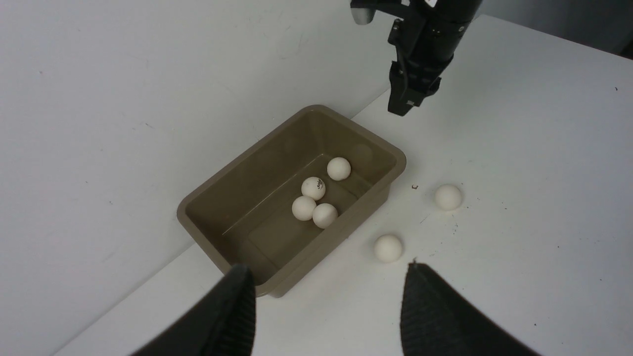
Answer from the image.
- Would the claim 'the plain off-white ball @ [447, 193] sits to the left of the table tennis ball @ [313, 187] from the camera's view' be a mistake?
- yes
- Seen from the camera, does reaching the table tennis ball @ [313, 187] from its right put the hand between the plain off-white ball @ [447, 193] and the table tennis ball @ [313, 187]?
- yes
